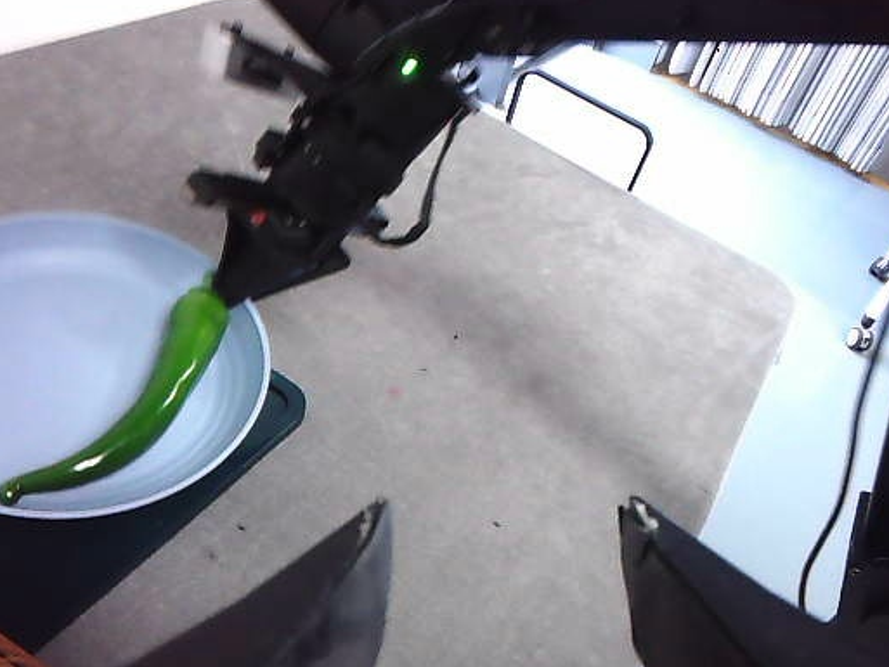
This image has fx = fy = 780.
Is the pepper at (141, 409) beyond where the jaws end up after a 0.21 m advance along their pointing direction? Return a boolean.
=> true
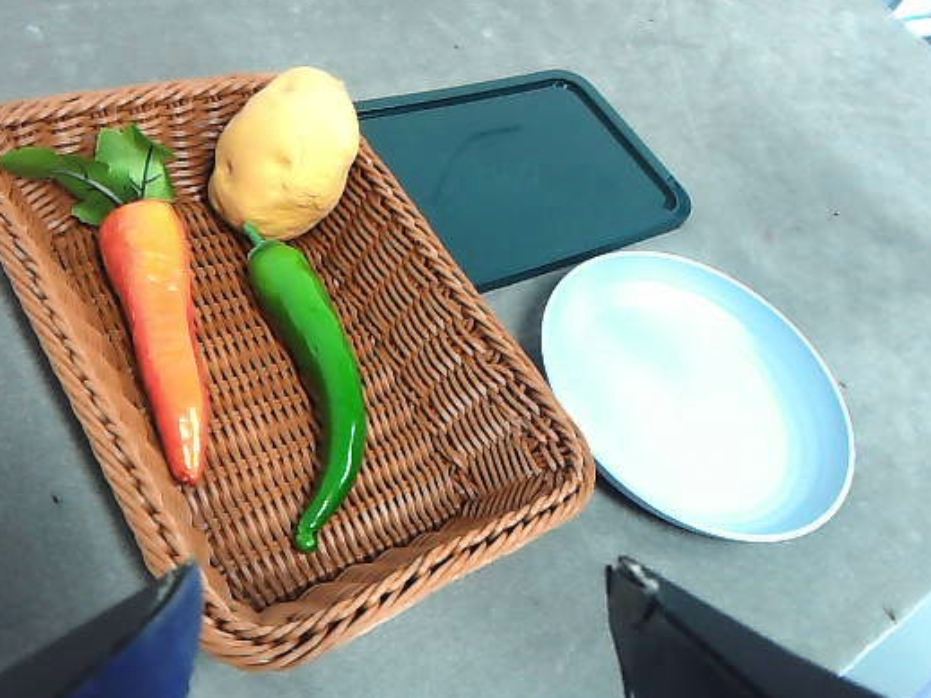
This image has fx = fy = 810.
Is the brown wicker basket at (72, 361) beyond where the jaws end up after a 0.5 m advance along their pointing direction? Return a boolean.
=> false
